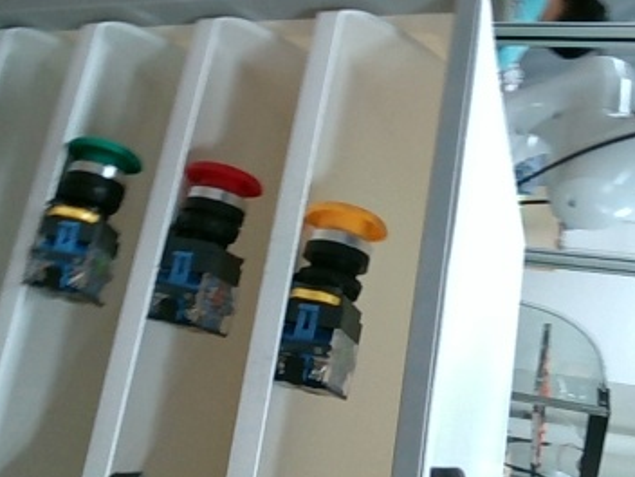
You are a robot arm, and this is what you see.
Distance between the spot at (311, 20) and the button near (329, 293) please Answer: Around 13.6 cm.
How far from the spot at (469, 46) is the spot at (444, 154)? Answer: Around 4.9 cm.
How long would a straight line from the spot at (630, 170) to the spot at (161, 64) be? Answer: Around 69.1 cm.
Tell me if the spot at (444, 154) is farther away than the spot at (161, 64). Write 1 for yes and 0 for no. Answer: 0
Report the depth value at the button near (329, 293). Answer: Around 28.4 cm.
